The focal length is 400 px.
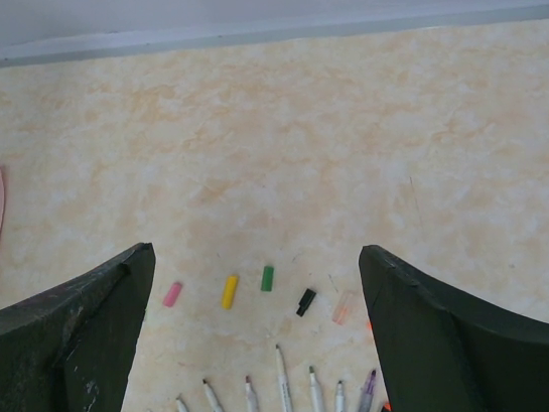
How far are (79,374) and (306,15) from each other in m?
0.625

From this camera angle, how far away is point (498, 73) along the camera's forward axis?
0.529m

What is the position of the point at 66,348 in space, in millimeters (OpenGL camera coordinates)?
(-44, -30, -83)

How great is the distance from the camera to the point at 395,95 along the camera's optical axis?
1.797 feet

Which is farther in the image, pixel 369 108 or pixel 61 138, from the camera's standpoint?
pixel 61 138

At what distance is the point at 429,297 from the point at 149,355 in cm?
48.4

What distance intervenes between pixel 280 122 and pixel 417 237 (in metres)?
0.245

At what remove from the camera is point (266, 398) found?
460 millimetres

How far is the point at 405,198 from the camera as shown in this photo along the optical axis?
1.642 feet

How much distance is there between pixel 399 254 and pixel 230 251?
0.214 m

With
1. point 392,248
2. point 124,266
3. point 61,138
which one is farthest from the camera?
point 61,138

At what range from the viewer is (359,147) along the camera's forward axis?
534 millimetres

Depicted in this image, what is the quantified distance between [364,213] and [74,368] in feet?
1.473

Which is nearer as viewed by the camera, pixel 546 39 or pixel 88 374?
pixel 88 374

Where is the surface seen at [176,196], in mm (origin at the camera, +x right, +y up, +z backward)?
(-140, 13, -564)

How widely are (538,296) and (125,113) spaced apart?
2.032 ft

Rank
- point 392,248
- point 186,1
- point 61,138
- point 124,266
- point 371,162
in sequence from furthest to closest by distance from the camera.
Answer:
point 61,138 > point 186,1 > point 371,162 > point 392,248 > point 124,266

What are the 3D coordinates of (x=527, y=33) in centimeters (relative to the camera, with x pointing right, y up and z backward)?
(34.9, 23.8, -53.9)

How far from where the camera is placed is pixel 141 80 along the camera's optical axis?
0.645 metres

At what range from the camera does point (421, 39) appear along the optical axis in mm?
567

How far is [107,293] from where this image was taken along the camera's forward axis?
0.104 m

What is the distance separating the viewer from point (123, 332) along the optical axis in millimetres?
117

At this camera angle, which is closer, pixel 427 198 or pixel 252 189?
pixel 427 198
